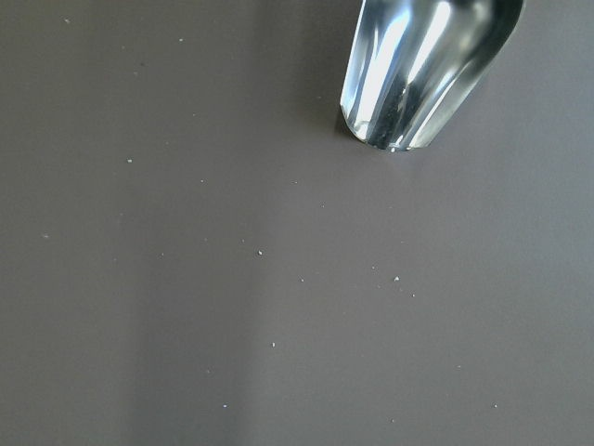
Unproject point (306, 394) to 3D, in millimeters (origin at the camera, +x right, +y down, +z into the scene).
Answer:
(6, 130, 322)

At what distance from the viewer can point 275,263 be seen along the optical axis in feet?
1.043

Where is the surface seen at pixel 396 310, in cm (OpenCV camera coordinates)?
(7.3, 6.6, 31.8)

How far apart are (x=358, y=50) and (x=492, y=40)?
0.086 metres

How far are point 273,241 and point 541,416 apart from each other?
0.239 metres

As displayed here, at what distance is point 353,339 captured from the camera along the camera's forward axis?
0.319 meters

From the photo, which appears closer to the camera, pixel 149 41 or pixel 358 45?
pixel 358 45

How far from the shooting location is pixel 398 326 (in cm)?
31.8

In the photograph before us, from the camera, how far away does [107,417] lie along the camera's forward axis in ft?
1.069

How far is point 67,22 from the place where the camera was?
31.4 centimetres

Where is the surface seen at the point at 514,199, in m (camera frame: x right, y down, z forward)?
(0.158, -0.016, 0.312)

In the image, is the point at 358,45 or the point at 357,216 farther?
the point at 357,216

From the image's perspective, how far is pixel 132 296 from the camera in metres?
0.321

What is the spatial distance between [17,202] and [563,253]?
406 mm

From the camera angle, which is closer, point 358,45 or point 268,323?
point 358,45

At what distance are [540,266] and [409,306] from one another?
10.0 cm

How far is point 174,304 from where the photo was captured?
1.052 ft

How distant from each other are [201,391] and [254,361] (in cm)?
4.6

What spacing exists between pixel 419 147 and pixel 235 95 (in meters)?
0.137

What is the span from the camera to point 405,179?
0.313 meters

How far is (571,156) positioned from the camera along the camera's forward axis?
31.0 cm
